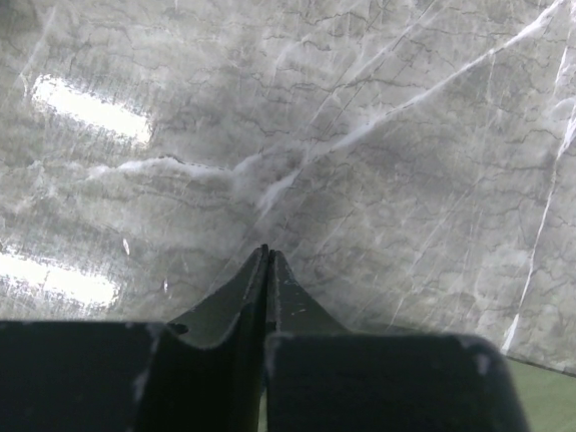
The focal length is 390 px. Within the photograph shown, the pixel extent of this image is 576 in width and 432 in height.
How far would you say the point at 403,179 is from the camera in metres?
0.168

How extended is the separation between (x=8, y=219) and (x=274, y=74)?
0.357ft

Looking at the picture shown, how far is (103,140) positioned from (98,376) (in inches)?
4.90

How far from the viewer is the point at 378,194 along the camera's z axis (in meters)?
0.167

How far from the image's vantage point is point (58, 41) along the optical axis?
0.129m

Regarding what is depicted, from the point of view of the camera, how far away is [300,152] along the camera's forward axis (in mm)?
156

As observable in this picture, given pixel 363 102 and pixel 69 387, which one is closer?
pixel 69 387

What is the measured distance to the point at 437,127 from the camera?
16.8 cm

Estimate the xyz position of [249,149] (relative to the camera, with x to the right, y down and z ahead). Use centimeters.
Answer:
(-1.5, -2.5, 15.1)

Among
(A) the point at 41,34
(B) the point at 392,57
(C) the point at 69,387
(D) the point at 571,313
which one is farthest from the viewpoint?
(D) the point at 571,313

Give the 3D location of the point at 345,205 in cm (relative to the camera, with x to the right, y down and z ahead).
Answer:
(2.4, -0.4, 16.4)

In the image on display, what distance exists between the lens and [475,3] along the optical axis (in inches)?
6.35

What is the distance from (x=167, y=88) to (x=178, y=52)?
0.013 metres

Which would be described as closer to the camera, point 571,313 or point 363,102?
point 363,102

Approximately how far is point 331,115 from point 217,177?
0.168ft

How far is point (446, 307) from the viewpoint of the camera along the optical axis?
0.609 ft

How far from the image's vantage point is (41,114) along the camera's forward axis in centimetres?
13.2

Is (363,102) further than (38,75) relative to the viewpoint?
Yes

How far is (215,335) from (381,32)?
13.6 cm

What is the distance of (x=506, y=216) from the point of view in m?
0.184

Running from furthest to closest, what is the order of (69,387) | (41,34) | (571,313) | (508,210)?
(571,313) > (508,210) > (41,34) > (69,387)

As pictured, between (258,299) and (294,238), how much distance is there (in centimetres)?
6.7

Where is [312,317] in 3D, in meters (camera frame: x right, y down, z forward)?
(0.005, 0.022, 0.084)
